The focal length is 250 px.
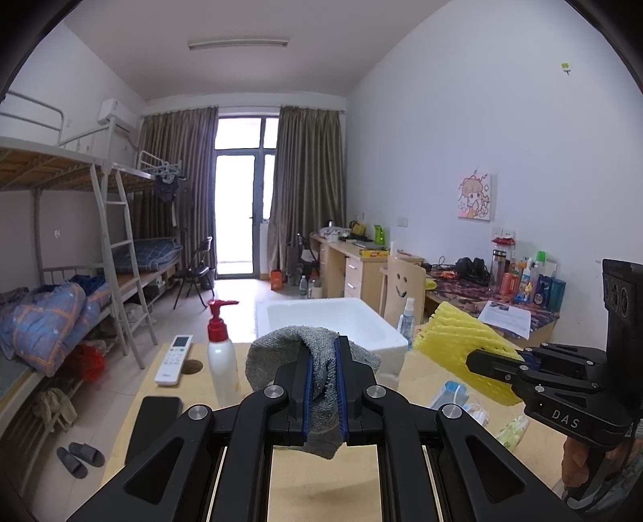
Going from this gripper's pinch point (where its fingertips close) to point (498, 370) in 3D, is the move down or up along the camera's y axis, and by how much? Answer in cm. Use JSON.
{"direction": "down", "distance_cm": 2.9}

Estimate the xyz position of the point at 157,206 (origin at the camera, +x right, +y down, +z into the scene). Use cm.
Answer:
(-251.3, -110.0, 301.8)

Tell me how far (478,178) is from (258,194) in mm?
3122

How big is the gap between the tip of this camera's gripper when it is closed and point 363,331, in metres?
0.261

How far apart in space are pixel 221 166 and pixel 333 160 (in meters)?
1.756

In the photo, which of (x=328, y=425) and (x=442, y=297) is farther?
(x=442, y=297)

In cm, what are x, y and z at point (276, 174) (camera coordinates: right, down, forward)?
(-70.0, -156.8, 339.9)

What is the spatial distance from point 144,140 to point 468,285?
4.458 m

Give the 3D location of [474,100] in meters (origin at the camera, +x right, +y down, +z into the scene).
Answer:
(1.031, -1.224, 1.116)

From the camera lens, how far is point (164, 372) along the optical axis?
38.3 cm

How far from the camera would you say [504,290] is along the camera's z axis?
1.012 meters

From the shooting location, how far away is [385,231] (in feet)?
8.497

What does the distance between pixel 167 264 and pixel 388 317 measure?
2.727 metres

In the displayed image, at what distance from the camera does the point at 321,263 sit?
301.5 cm

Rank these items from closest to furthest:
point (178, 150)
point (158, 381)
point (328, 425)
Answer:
point (328, 425) → point (158, 381) → point (178, 150)

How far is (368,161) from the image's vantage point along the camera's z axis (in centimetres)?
286.8

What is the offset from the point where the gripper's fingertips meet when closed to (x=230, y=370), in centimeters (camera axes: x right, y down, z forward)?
(-12.0, 8.1, 15.7)

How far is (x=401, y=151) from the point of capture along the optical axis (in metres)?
2.133

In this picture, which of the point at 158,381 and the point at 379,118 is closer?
the point at 158,381

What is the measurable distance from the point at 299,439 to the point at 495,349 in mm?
163

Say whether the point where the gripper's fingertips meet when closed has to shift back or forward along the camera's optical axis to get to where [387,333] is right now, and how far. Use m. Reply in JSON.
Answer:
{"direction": "forward", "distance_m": 0.177}

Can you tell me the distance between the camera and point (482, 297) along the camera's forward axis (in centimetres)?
95.8

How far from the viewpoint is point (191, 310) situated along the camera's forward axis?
8.066ft

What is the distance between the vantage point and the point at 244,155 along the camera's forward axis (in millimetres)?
3369

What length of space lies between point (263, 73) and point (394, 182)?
2.493 meters

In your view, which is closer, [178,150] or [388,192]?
[388,192]

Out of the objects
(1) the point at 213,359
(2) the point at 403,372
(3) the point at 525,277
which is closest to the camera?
(1) the point at 213,359
